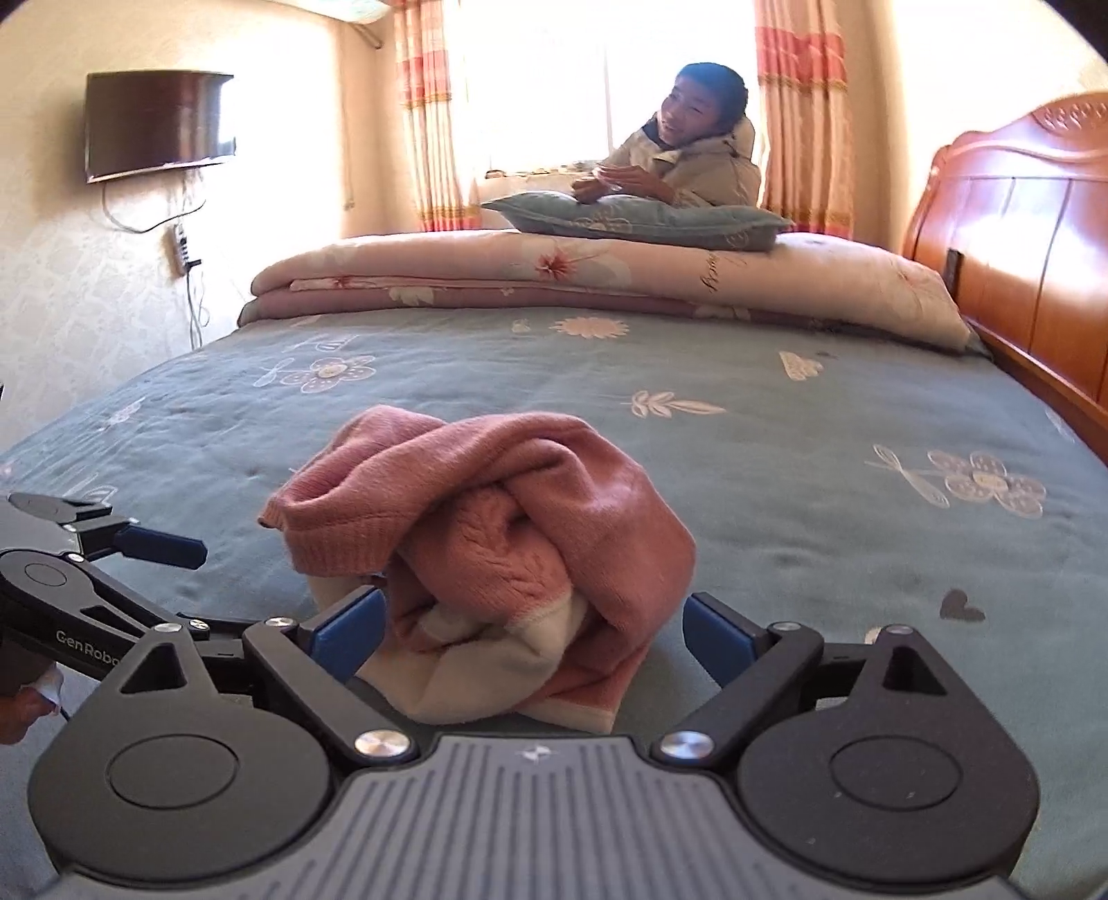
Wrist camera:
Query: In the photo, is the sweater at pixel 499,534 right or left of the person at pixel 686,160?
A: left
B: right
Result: A
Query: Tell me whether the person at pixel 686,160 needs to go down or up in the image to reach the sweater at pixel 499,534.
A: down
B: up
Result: A
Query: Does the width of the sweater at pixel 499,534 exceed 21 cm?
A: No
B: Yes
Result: A
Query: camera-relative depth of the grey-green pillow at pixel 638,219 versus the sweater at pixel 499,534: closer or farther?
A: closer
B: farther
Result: B
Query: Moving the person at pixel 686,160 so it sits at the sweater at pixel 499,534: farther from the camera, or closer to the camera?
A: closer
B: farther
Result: A
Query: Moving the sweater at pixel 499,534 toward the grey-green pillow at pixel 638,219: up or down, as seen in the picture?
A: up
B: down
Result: A
